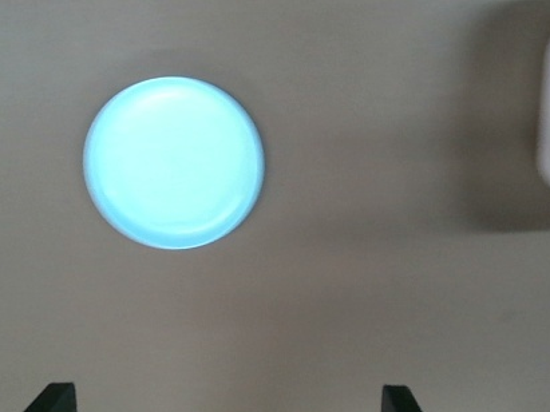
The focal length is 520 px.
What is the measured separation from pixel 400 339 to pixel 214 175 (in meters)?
0.303

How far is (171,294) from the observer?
1.986 feet

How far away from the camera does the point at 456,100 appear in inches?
22.74

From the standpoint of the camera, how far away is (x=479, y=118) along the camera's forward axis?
584 mm

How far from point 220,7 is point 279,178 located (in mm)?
191

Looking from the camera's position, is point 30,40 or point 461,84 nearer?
point 30,40

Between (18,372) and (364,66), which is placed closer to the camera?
(364,66)

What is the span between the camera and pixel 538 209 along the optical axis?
0.613 m

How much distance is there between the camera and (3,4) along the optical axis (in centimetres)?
52.3

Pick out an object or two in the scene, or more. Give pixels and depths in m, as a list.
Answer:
- round blue plate [174, 163]: 0.568 m

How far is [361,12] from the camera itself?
55.0cm

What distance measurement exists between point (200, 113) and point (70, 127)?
0.464 ft

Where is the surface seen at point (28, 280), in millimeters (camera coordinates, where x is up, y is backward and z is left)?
(-86, -589, 286)

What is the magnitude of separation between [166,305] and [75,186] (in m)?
0.172

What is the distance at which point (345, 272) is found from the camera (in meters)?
0.614

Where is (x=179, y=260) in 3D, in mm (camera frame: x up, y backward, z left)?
(-63, -596, 110)

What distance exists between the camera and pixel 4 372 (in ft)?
2.010

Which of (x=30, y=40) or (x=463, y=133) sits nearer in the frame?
(x=30, y=40)
